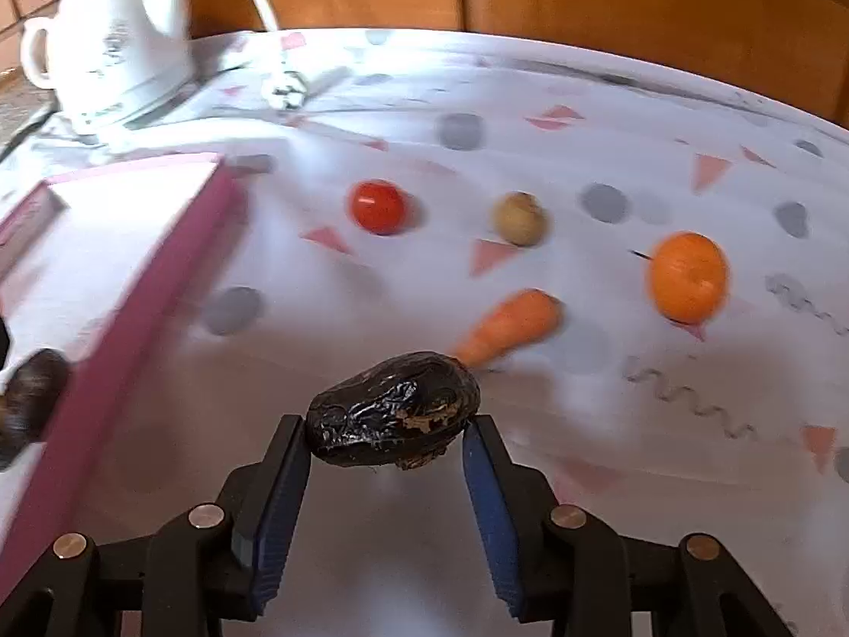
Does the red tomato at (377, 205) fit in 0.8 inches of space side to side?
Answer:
no
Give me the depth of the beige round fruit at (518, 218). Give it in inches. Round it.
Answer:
9 inches
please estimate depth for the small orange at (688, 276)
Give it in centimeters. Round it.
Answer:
17 centimeters
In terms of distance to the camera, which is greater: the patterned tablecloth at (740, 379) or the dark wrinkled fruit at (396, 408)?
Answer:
the patterned tablecloth
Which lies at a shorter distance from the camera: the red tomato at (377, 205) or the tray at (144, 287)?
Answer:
the tray
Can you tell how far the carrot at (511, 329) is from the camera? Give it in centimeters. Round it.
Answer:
18 centimeters
